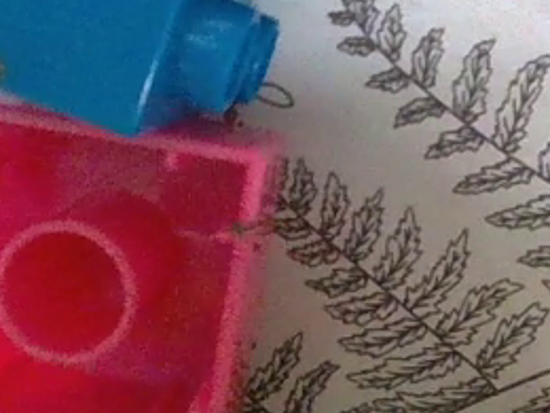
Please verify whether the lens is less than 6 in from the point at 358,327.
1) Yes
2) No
1
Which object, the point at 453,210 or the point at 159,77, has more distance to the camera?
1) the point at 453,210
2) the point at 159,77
1
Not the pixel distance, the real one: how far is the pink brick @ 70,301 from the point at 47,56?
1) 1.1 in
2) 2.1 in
1
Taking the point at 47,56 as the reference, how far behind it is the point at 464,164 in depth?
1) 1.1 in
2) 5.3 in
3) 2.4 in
1
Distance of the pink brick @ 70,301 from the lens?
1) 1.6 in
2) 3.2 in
2
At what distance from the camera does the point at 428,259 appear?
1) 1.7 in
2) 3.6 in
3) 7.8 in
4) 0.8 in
2
